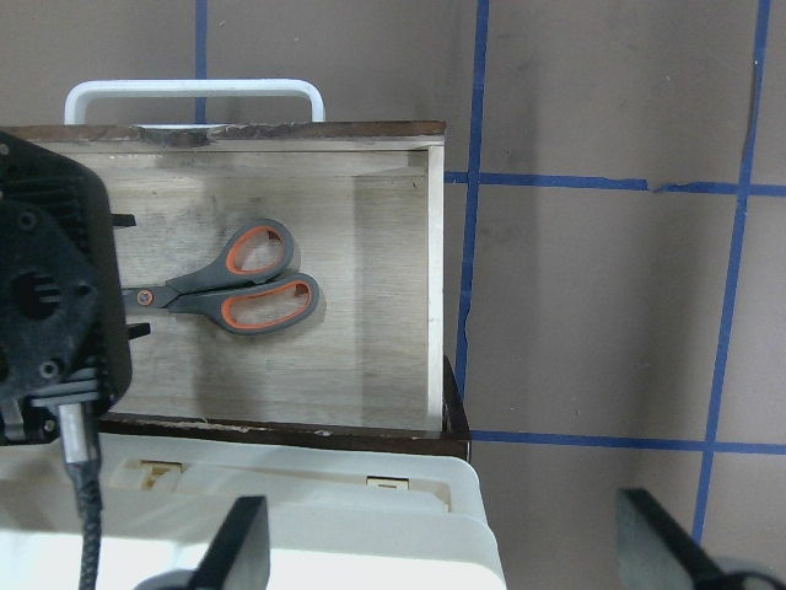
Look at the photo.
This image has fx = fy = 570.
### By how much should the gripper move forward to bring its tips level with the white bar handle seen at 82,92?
10.2 inches

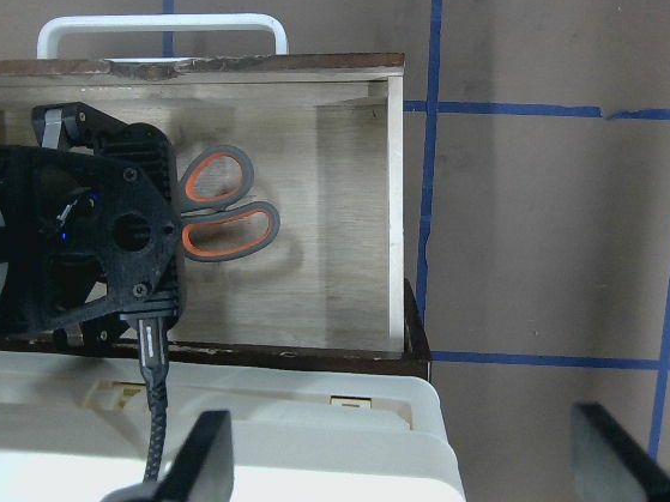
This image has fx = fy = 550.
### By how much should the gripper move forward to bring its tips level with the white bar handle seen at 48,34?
11.0 inches

